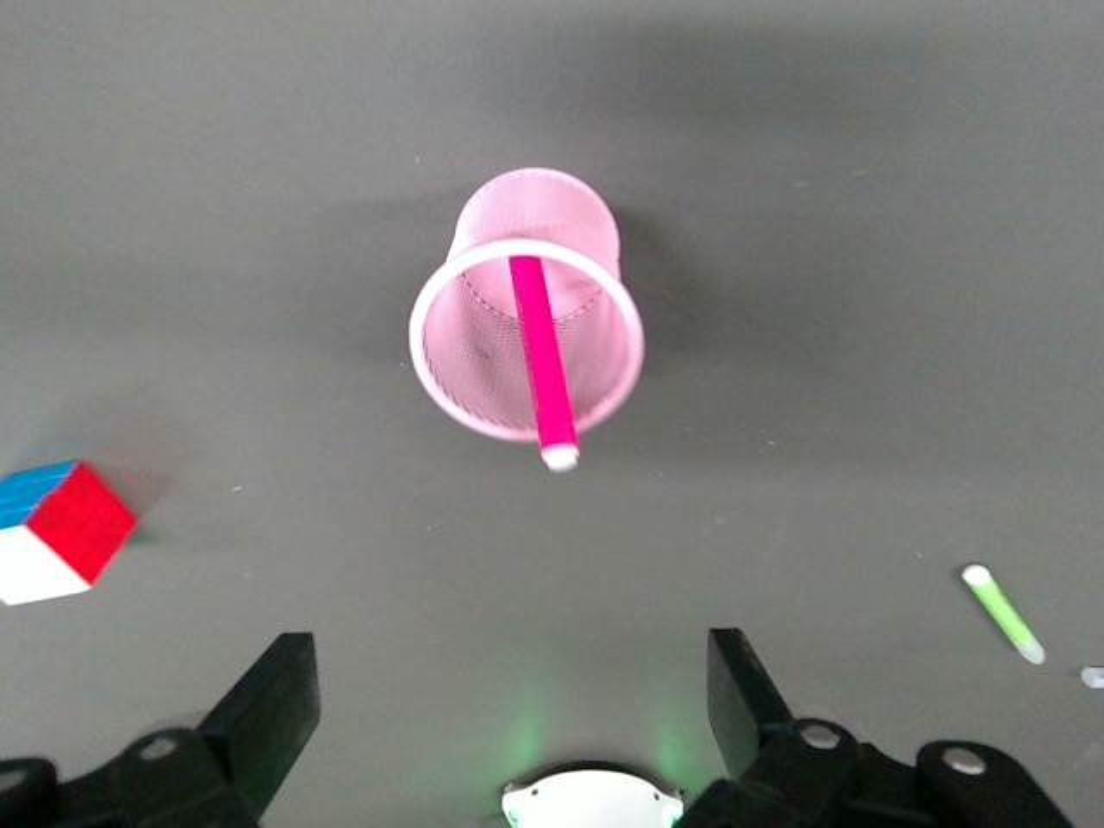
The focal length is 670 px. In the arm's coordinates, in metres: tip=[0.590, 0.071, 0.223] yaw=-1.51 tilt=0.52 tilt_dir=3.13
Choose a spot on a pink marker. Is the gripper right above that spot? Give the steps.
Pink marker: pixel (554, 414)
Going straight down, the gripper lands at: (542, 387)
Error right in the image ~ 0.006 m
Error up in the image ~ -0.008 m
Image right, in the arm's axes = (cos(yaw), sin(yaw)) = (cos(-1.51), sin(-1.51)) = (0.061, -0.998)
Image up, in the arm's axes = (-sin(yaw), cos(yaw)) = (0.998, 0.061)
Move = error right * image right + error up * image up = 0.006 * (0.061, -0.998) + (-0.008) * (0.998, 0.061) = (-0.008, -0.006) m
Goal = tip + move = (0.590, 0.071) + (-0.008, -0.006) = (0.582, 0.065) m
Distance to move = sqrt((-0.008)**2 + (-0.006)**2) = 0.010 m
Lined up (within 0.02 m)? 0.010 < 0.02, so yes
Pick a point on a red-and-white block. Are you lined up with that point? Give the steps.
Red-and-white block: pixel (66, 525)
Going straight down, the gripper lands at: (542, 387)
Error right in the image ~ -0.303 m
Error up in the image ~ -0.138 m
Image right, in the arm's axes = (cos(yaw), sin(yaw)) = (cos(-1.51), sin(-1.51)) = (0.061, -0.998)
Image up, in the arm's axes = (-sin(yaw), cos(yaw)) = (0.998, 0.061)
Move = error right * image right + error up * image up = -0.303 * (0.061, -0.998) + (-0.138) * (0.998, 0.061) = (-0.156, 0.294) m
Goal = tip + move = (0.590, 0.071) + (-0.156, 0.294) = (0.434, 0.365) m
Distance to move = sqrt((-0.156)**2 + 0.294**2) = 0.333 m
Lined up (within 0.02 m)? 0.333 >= 0.02, so no
